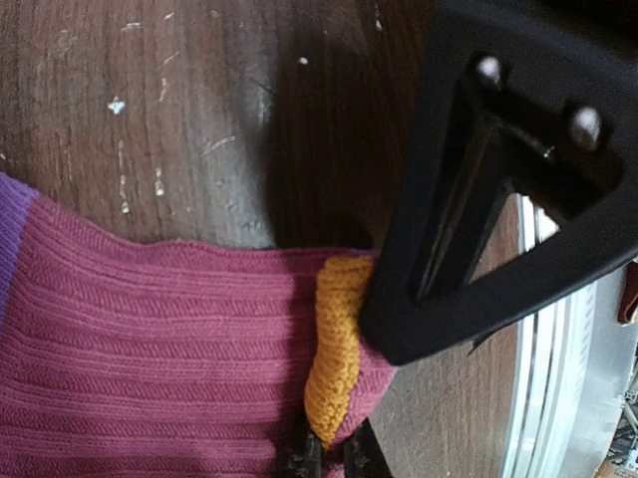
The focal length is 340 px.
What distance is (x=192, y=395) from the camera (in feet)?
0.241

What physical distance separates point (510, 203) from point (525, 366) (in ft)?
0.325

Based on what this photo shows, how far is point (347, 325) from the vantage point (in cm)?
7.7

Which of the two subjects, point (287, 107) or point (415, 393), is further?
point (415, 393)

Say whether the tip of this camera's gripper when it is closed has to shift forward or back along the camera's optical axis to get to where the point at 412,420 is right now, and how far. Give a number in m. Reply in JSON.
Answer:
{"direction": "forward", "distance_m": 0.027}

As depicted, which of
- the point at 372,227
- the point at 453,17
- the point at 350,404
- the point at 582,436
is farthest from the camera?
the point at 582,436

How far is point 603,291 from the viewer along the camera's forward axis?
9.13 inches

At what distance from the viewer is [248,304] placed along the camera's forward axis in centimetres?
7.9

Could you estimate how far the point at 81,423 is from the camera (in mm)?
58

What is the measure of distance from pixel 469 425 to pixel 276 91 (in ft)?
0.551

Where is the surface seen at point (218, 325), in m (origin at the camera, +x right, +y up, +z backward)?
(-0.026, -0.018, -0.076)

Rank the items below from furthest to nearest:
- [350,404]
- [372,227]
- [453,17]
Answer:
[372,227] → [350,404] → [453,17]

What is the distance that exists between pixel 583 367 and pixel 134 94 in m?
0.351

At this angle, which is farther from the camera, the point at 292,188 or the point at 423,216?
the point at 292,188

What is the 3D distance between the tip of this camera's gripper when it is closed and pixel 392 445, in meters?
0.043

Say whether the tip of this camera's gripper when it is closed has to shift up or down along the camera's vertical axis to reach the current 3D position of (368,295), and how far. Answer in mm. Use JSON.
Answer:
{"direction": "up", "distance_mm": 42}

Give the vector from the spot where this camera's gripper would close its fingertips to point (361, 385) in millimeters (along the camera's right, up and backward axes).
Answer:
(7, 20, 17)

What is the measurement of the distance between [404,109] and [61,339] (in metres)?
0.119

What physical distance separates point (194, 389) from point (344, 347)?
1.52 inches

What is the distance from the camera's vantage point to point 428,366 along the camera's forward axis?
121mm

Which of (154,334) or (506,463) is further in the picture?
(506,463)

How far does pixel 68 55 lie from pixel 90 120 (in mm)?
20

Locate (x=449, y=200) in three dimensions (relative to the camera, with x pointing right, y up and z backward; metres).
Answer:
(0.026, 0.010, -0.068)

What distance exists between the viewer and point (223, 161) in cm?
7.8

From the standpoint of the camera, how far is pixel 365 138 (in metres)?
0.098

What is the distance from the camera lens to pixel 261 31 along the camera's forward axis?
79mm

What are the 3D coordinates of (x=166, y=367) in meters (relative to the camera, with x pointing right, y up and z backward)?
(-0.038, -0.028, -0.070)
